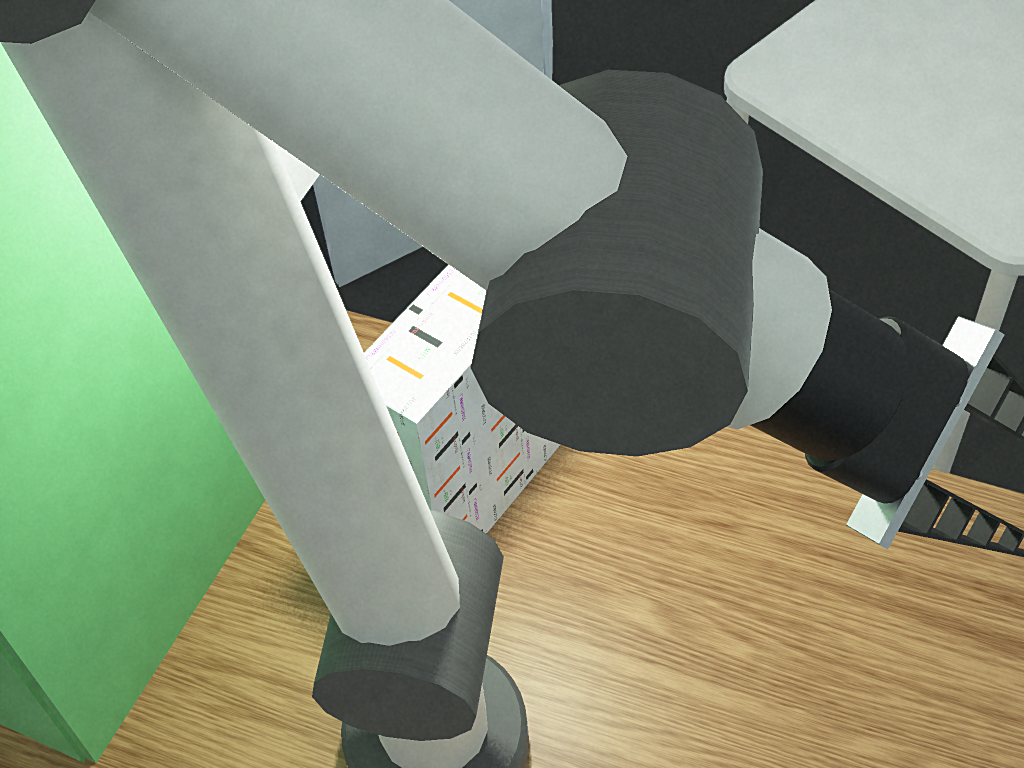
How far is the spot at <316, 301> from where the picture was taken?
61.5 centimetres.
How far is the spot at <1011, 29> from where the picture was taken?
176.3 centimetres.
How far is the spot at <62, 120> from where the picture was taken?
51.0 centimetres.
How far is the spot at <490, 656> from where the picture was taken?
104.9 centimetres.
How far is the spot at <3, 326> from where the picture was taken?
76.7 centimetres.
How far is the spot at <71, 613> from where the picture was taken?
92.3 centimetres.
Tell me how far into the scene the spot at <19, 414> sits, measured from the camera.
80.5 centimetres.
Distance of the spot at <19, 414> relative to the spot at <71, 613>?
17.3 centimetres.
